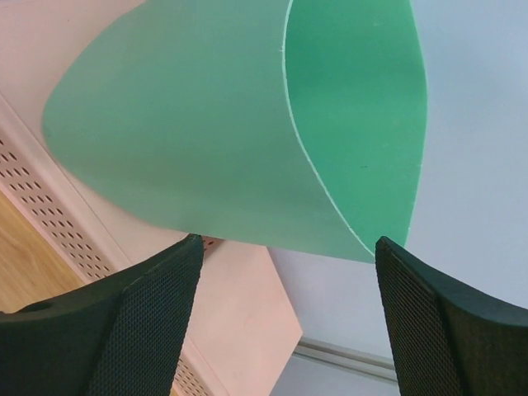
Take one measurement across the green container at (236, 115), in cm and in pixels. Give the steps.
Actual span ≈ 32.6 cm
Edges: (44, 131), (424, 131)
Span in pixels = 424 - 44 = 380 px
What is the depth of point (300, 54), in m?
0.351
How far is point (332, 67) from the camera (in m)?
0.350
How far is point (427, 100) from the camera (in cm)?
32.7
